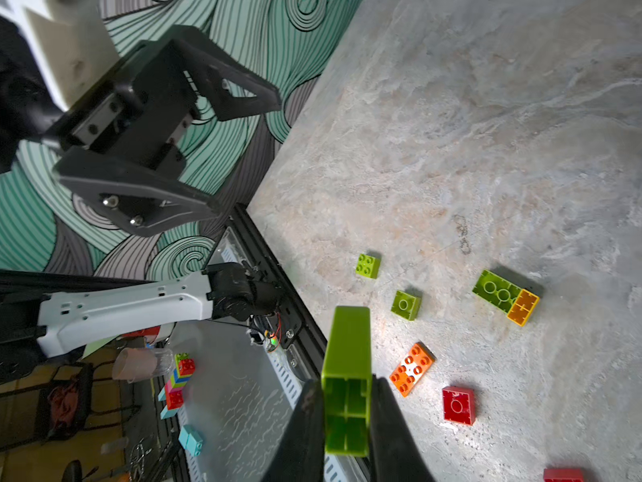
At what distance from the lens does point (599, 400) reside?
24.4 centimetres

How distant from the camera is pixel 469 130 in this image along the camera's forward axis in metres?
0.368

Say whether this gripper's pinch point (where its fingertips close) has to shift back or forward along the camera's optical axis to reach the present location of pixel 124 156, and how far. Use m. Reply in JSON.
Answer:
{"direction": "forward", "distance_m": 0.113}

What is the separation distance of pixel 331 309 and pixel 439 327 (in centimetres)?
18.9

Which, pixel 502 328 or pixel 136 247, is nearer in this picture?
pixel 502 328

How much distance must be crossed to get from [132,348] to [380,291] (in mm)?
780

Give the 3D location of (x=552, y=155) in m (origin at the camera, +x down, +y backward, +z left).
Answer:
(-0.095, -0.300, -0.275)

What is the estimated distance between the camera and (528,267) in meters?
0.298

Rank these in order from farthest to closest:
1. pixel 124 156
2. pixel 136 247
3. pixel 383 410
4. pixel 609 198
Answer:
1. pixel 136 247
2. pixel 609 198
3. pixel 124 156
4. pixel 383 410

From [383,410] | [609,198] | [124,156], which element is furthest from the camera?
[609,198]

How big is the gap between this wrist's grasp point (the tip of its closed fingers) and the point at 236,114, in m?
0.235

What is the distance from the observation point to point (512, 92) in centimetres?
33.8

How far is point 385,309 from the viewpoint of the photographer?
1.349 ft

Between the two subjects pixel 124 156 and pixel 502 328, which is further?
pixel 502 328

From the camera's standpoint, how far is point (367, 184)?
18.53 inches

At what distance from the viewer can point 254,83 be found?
0.216m

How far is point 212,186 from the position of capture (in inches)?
28.31

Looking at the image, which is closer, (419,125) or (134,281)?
(419,125)

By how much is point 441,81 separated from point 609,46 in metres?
0.189

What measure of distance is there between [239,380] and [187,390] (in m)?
0.237

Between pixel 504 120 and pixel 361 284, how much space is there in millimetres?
299

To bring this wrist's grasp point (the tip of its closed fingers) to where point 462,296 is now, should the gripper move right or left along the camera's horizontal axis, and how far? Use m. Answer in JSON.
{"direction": "right", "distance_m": 0.178}

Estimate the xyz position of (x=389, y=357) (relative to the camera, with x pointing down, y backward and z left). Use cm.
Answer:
(16.1, -39.5, -10.3)

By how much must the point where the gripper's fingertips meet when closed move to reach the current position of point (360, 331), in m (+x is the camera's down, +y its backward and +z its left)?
(-0.016, -0.011, -0.008)

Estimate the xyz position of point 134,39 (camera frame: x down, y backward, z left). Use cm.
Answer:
(-32.7, -49.6, 32.4)

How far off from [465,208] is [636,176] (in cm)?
16.3

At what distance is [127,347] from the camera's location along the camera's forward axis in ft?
2.763
